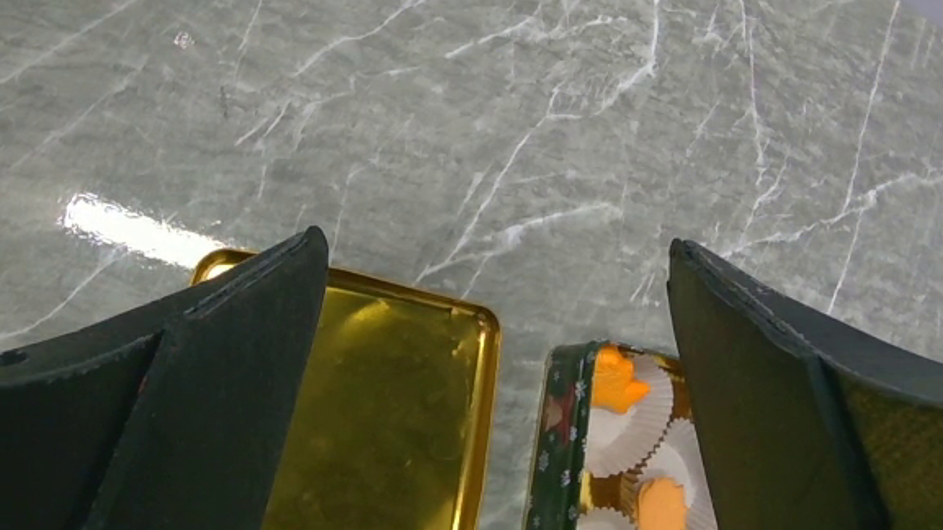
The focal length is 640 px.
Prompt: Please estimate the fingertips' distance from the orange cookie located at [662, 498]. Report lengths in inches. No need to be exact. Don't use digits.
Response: thirteen inches

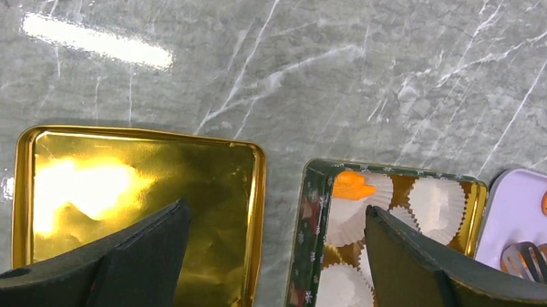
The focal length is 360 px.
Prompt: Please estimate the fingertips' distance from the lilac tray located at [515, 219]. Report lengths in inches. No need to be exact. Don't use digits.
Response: sixteen inches

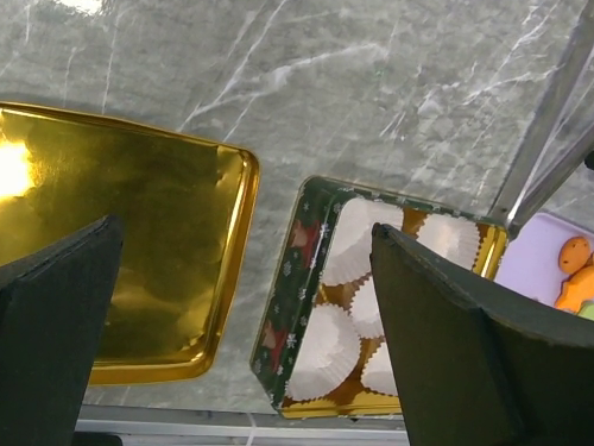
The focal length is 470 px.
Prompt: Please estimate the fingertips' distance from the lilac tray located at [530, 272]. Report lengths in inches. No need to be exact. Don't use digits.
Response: seventeen inches

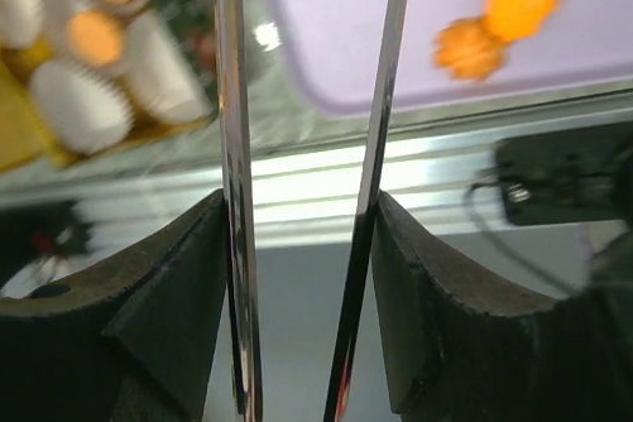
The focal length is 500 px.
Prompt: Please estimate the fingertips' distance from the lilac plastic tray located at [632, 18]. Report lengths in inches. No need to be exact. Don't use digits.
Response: nine inches

